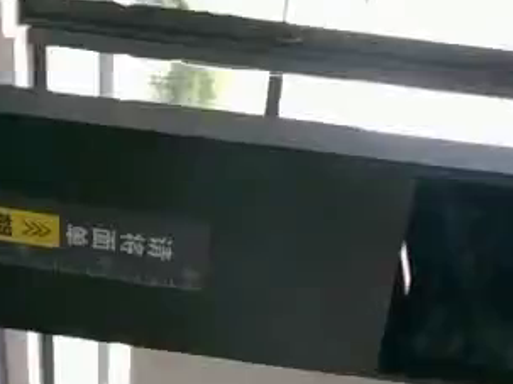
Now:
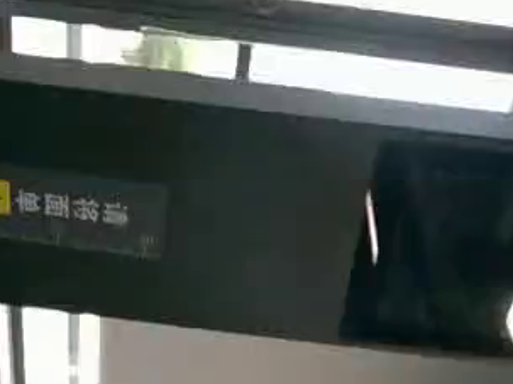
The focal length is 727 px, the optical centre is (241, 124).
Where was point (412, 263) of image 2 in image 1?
[447, 299]
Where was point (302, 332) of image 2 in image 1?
[338, 366]
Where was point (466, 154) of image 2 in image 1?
[502, 192]
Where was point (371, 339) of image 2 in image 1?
[407, 373]
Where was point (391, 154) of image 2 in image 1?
[425, 192]
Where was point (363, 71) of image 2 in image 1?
[393, 100]
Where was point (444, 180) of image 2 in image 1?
[480, 217]
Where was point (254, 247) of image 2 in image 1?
[292, 282]
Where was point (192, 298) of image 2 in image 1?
[230, 331]
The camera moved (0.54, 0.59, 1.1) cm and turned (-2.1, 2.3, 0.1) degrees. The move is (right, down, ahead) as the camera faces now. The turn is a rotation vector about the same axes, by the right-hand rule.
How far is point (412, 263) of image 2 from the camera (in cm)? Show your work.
Match in image 1: (447, 299)
Lens distortion: small
Corrected for the turn = (447, 299) rotated by (2.1, -2.3, -0.1) degrees = (415, 269)
Shift in y = 269 - 263 = 6 px, too small to triangulate
Depth by eye ≈ 39.5 cm
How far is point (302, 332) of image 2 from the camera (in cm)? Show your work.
Match in image 1: (338, 366)
Lens distortion: small
Corrected for the turn = (338, 366) rotated by (2.1, -2.3, -0.1) degrees = (308, 336)
Shift in x = 308 - 302 = 6 px, too small to triangulate
Depth by eye ≈ 42.0 cm
